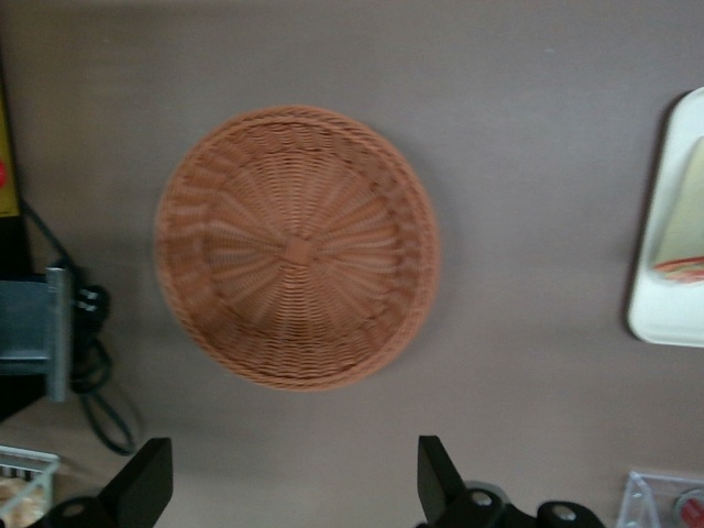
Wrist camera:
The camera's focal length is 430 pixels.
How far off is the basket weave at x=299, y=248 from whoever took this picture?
Its depth is about 47.3 cm.
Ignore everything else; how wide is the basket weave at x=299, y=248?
Maybe 28.7 cm.
